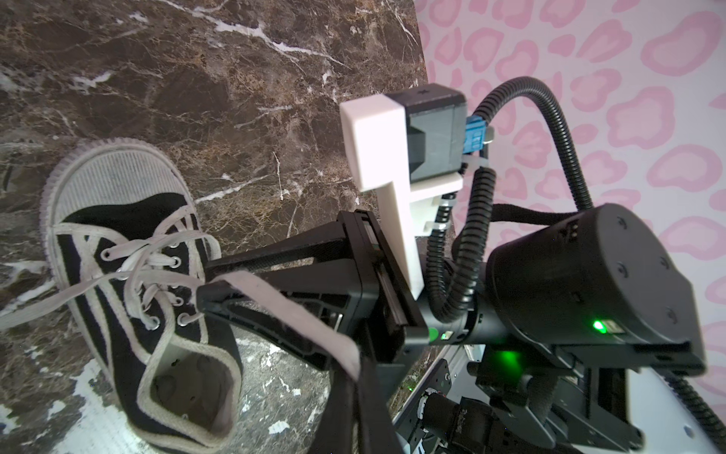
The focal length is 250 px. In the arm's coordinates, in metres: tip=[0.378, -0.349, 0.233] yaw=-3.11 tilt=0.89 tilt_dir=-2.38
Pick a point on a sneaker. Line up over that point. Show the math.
Sneaker: pixel (129, 249)
Spot straight below the gripper: (273, 334)
Gap right in the picture ~ -0.058 m
Gap up in the picture ~ 0.044 m
Picture right, in the arm's axes = (cos(yaw), sin(yaw)) = (cos(-3.11), sin(-3.11)) = (-1.000, -0.032)
Picture up, in the arm's axes = (-sin(yaw), cos(yaw)) = (0.032, -1.000)
Move = gap right * picture right + gap up * picture up = -0.058 * (-1.000, -0.032) + 0.044 * (0.032, -1.000) = (0.059, -0.042) m
New position = tip + move = (0.378, -0.349) + (0.059, -0.042) = (0.437, -0.391) m
Length of the move = sqrt(0.059**2 + (-0.042)**2) = 0.072 m
Already lined up (within 0.02 m)? 0.072 >= 0.02, so no
